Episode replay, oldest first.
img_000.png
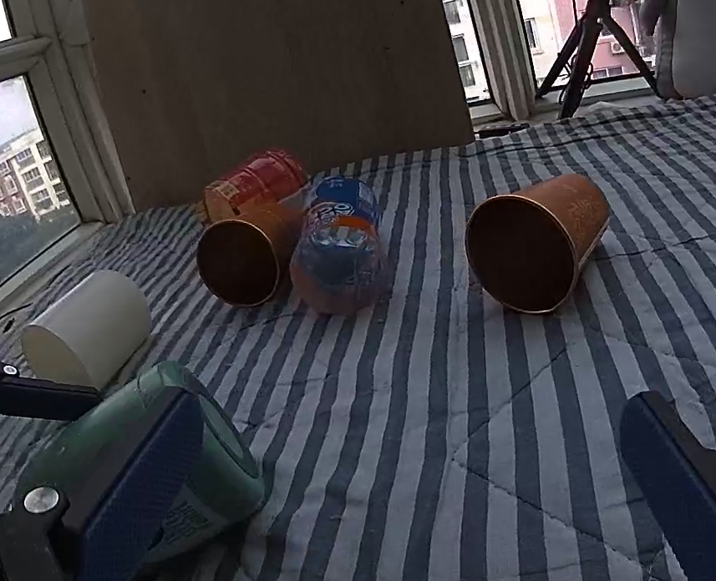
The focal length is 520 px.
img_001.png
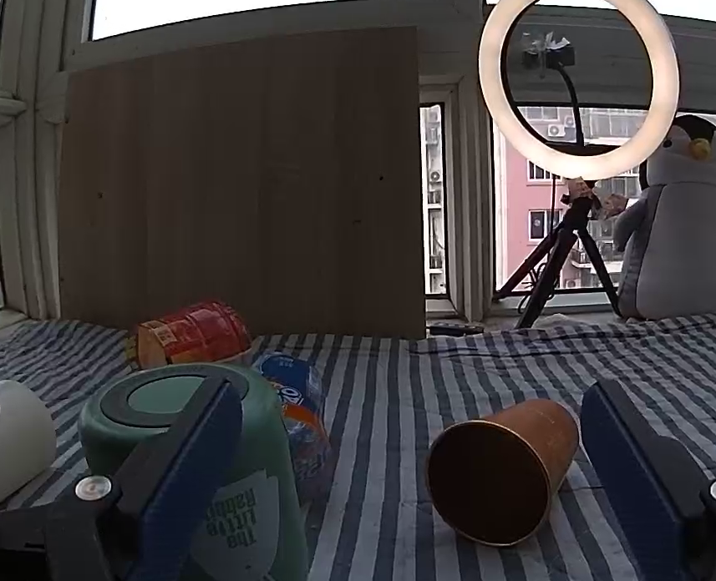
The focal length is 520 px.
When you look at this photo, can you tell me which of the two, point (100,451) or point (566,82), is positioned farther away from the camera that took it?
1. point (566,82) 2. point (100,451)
1.
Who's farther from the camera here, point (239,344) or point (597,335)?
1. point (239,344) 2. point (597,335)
2.
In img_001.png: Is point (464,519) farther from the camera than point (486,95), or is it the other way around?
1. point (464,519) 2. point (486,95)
2.
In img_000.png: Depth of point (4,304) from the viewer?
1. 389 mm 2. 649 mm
2.
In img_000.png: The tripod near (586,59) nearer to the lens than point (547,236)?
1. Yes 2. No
2.
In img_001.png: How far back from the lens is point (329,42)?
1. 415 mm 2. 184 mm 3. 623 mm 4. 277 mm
3.
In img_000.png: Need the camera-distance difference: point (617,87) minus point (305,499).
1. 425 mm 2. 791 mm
1.
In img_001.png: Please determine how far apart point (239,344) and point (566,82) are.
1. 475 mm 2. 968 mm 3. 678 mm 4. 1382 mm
1.
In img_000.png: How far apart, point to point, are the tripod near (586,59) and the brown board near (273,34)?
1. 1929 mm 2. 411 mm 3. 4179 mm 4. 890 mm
2.
